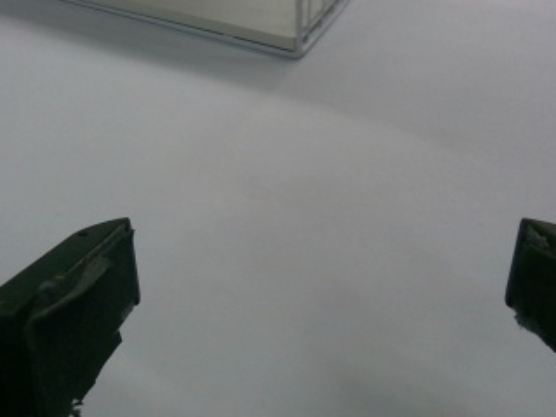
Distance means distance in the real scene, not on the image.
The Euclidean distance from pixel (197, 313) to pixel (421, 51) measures 9 inches.
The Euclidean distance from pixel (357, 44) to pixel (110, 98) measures 7 inches.
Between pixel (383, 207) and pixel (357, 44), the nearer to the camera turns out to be pixel (383, 207).
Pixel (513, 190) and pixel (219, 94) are 7 inches apart.
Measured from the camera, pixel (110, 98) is 10 inches away.
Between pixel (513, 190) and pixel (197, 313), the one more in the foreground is pixel (197, 313).
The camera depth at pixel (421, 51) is 11 inches.
